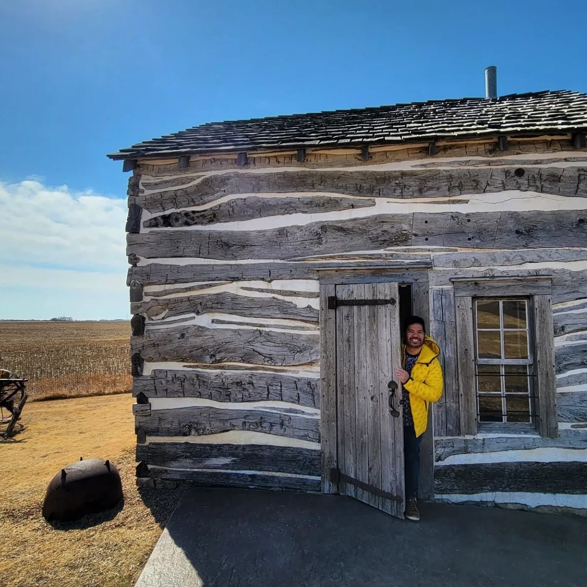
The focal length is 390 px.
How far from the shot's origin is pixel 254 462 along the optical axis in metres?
4.94

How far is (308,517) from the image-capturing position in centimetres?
419

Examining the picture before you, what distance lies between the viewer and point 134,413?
17.1 ft

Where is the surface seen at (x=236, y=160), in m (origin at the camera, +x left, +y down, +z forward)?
(0.72, -1.73, 5.04)

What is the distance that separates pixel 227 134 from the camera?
19.5 feet

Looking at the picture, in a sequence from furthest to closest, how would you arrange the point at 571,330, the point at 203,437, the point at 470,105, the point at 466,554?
the point at 470,105 → the point at 203,437 → the point at 571,330 → the point at 466,554

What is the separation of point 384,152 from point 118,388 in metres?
12.1

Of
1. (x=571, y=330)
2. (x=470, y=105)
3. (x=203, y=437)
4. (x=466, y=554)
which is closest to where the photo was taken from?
(x=466, y=554)

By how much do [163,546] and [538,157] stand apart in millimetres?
5784

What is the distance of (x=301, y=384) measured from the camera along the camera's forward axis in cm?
479

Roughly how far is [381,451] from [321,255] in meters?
2.35

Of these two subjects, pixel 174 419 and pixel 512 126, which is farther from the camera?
pixel 174 419

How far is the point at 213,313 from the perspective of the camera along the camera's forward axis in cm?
509

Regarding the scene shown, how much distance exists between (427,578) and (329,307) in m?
2.73

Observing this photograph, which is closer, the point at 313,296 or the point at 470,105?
the point at 313,296

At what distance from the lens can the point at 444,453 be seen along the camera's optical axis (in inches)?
172

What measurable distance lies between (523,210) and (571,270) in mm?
864

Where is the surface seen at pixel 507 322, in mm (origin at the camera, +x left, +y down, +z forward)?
(-2568, 346, 4488)

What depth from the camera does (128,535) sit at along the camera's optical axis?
167 inches

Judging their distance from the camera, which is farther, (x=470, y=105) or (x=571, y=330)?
(x=470, y=105)

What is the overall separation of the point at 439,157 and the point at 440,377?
8.52 feet

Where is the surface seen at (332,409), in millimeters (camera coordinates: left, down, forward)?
(-472, 1387, 4654)

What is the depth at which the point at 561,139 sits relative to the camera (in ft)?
13.9
